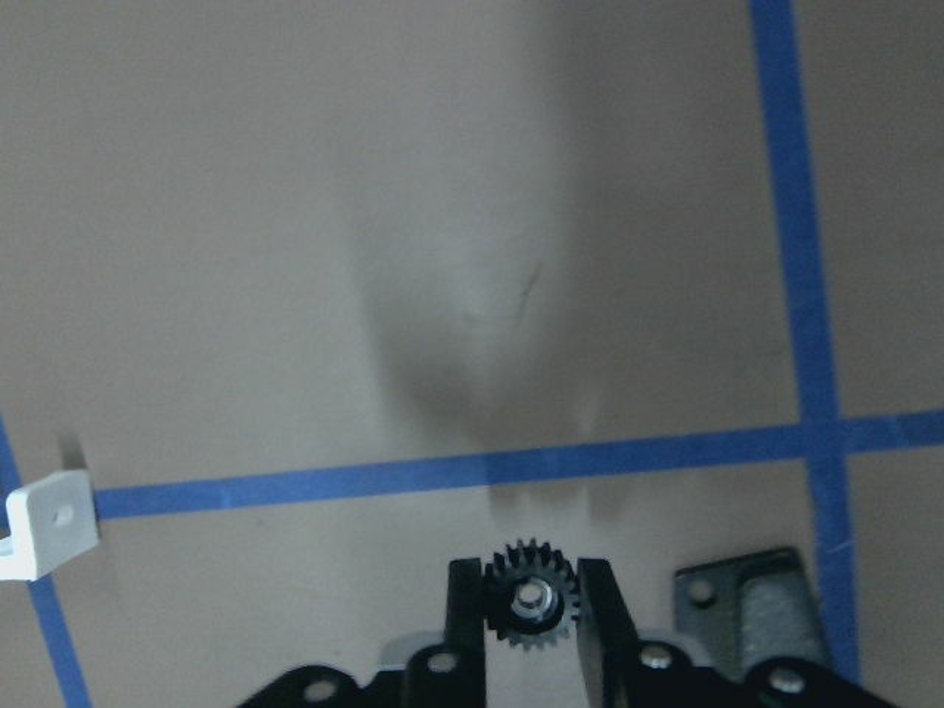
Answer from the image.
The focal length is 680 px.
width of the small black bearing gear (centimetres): 1.9
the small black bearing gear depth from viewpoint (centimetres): 14.3
